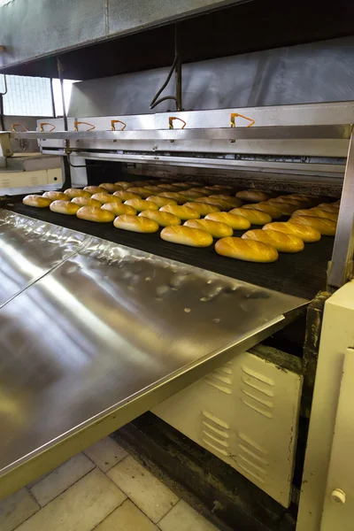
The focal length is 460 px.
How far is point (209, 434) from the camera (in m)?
1.79
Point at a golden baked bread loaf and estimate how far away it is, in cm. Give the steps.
Location: (246, 250)
Edges: (215, 245), (278, 255)
Apparent size = √((278 − 215)² + (255 − 245)²) = 64 px
Real size ≈ 25.9 cm
Distance = focal length × real size / apparent size = 460 × 25.9 / 64 = 186.2 cm
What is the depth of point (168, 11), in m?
1.86
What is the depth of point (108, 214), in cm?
243.5
